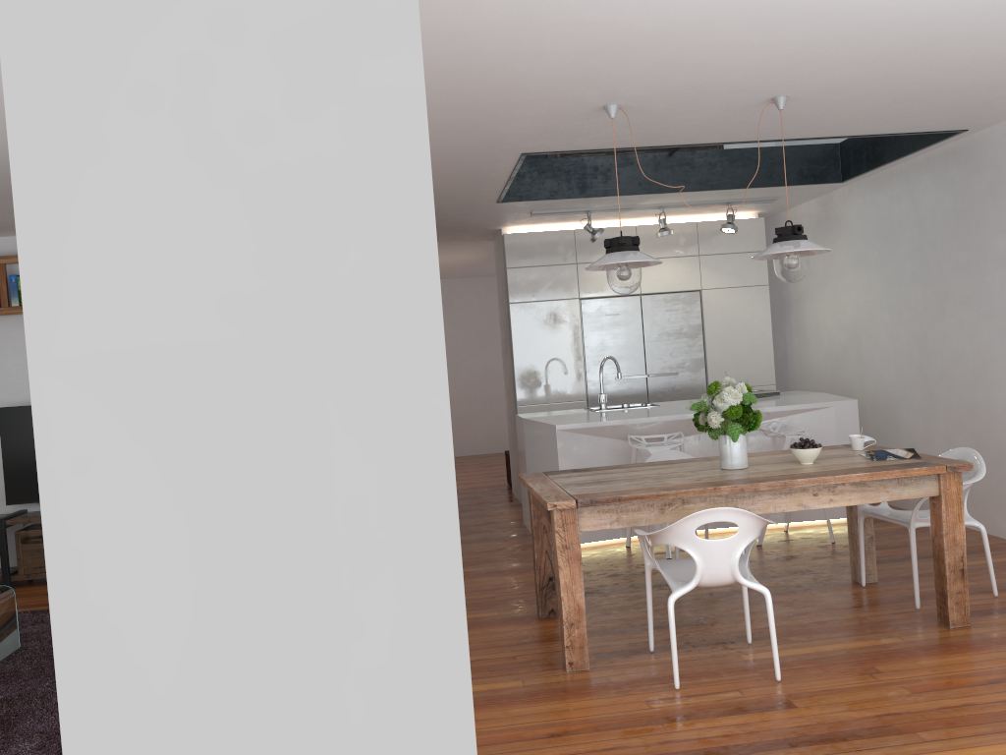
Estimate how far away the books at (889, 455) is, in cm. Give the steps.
Opposite edges: (864, 455), (919, 454)
Real size ~ 26.2 cm
Size in pixels = sqrt((919 - 864)**2 + (455 - 454)**2) = 55 px
Focal length ~ 870 px
Depth = focal length * real size / size in pixels = 870 * 26.2 / 55 = 414.4 cm
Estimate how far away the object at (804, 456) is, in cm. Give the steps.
Opposite edges: (791, 451), (821, 449)
Real size ~ 14.6 cm
Size in pixels = sqrt((821 - 791)**2 + (451 - 449)**2) = 30 px
Depth = focal length * real size / size in pixels = 870 * 14.6 / 30 = 423.4 cm
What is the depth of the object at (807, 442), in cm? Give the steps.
Opposite edges: (789, 446), (822, 446)
Real size ~ 15.6 cm
Size in pixels = 822 - 789 = 33 px
Depth = focal length * real size / size in pixels = 870 * 15.6 / 33 = 411.3 cm
